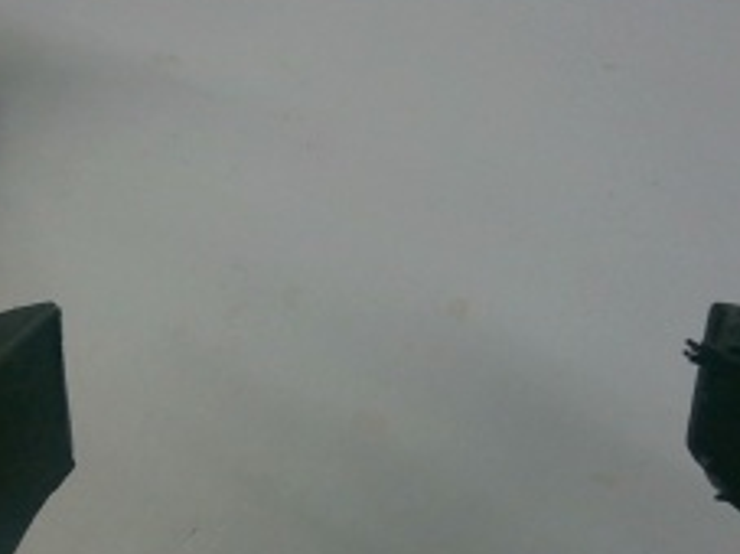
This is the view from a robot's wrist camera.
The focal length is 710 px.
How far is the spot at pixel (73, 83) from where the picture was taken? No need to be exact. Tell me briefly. The depth is 0.26 m.
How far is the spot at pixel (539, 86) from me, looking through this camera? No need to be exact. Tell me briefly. It's roughly 0.25 m from the lens.
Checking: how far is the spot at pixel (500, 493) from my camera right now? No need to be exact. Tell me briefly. The spot at pixel (500, 493) sits about 0.17 m away.
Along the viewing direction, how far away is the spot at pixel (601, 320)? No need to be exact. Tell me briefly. I'd estimate 0.20 m.
